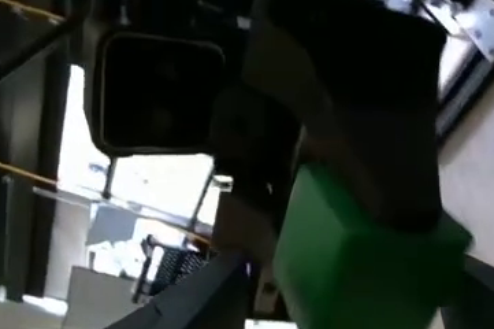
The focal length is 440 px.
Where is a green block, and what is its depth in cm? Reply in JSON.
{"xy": [370, 276], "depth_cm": 8.8}
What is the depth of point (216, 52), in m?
0.167
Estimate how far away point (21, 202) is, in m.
3.696
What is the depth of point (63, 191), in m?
3.678
